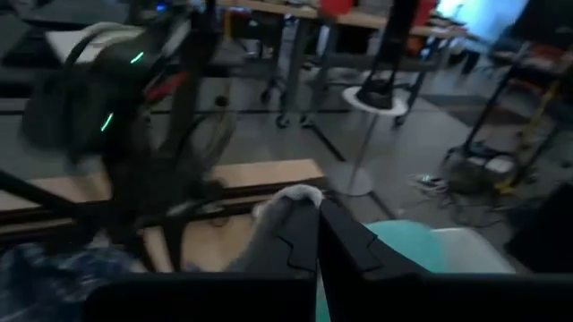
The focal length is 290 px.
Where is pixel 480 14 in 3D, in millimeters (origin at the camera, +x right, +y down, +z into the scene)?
(2238, -1729, 3346)

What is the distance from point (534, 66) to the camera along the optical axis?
212.7 centimetres

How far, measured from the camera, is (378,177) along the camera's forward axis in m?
2.22

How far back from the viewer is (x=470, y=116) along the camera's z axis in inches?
140.02

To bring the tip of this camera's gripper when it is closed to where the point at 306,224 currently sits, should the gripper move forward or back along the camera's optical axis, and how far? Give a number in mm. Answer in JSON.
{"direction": "back", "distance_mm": 26}

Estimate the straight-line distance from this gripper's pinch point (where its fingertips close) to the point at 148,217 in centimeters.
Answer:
26.4

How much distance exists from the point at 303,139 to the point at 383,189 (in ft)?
2.62

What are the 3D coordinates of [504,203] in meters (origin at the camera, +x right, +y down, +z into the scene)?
(1.634, 0.309, 2.171)

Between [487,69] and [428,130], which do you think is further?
[487,69]

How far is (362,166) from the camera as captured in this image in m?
2.29

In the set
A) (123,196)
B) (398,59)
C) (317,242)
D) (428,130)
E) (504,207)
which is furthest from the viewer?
(428,130)

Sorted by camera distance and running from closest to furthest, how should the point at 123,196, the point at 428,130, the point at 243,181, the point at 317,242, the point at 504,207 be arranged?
the point at 317,242 < the point at 123,196 < the point at 243,181 < the point at 504,207 < the point at 428,130

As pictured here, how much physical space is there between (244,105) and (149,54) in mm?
2593

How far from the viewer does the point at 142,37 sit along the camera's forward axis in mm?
353

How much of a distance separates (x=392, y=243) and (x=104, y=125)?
35.7 centimetres

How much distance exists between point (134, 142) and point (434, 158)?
8.962 feet

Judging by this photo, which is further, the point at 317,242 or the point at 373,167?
the point at 373,167

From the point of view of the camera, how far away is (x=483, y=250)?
0.39 metres

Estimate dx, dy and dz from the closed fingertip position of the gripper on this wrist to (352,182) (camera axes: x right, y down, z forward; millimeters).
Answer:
(447, 127, 1975)

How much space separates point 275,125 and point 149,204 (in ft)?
7.73

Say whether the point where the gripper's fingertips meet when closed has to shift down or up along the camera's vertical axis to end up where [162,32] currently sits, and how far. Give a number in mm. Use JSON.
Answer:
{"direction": "up", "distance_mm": 189}

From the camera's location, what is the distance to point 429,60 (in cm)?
257.7

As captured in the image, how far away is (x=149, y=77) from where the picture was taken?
31.3 cm

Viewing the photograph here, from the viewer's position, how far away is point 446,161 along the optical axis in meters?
2.60

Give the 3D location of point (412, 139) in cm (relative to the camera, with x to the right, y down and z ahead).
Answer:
(121.8, -23.2, 284.6)

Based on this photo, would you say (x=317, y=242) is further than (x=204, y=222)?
No

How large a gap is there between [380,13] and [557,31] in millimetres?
1158
